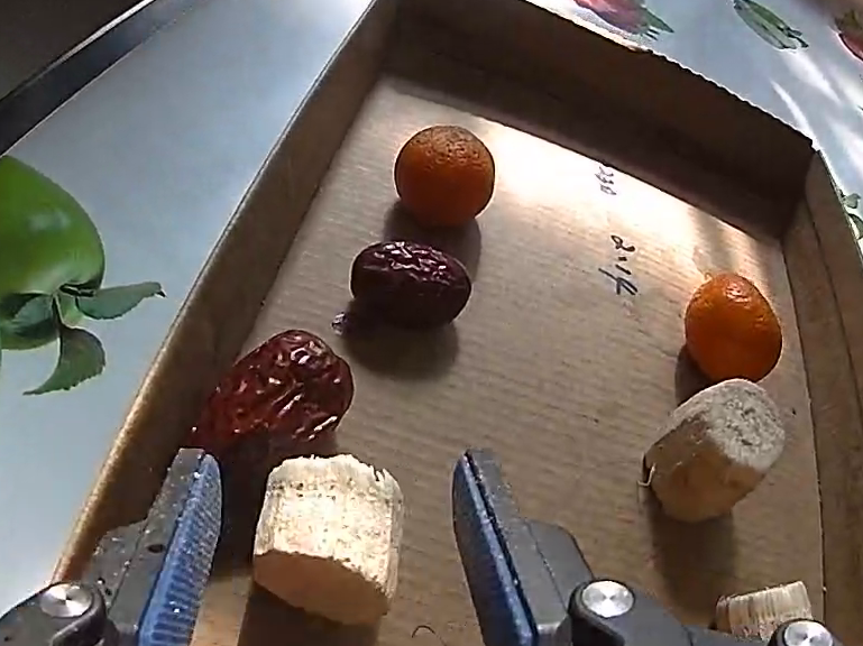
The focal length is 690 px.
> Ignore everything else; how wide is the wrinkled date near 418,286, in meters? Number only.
0.02
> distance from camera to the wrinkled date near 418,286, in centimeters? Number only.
17
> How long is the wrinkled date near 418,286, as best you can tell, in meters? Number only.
0.03
